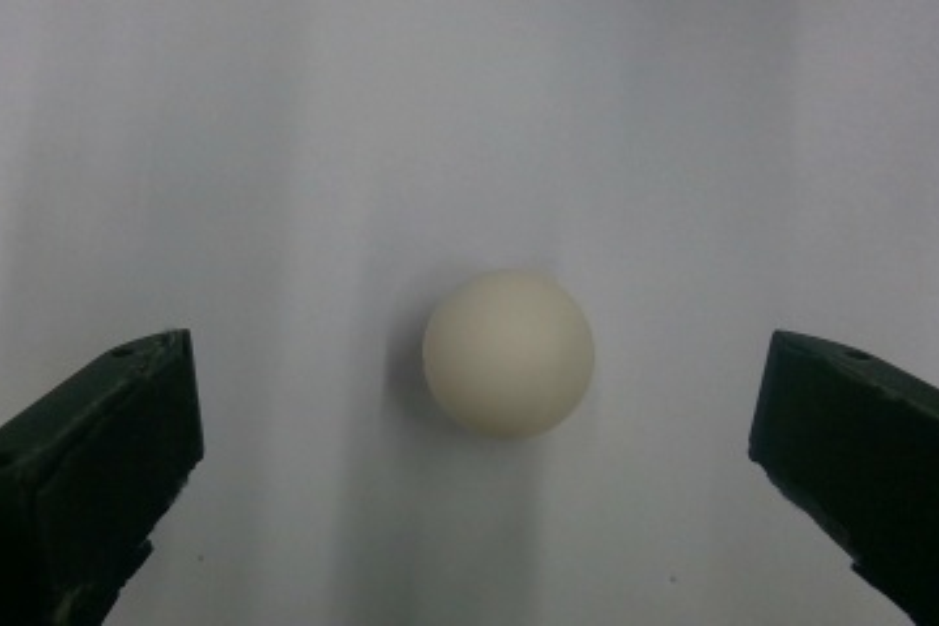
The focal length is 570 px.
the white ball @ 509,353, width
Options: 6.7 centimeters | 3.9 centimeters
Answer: 3.9 centimeters
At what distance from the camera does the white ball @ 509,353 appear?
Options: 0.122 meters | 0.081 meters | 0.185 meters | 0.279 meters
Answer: 0.122 meters
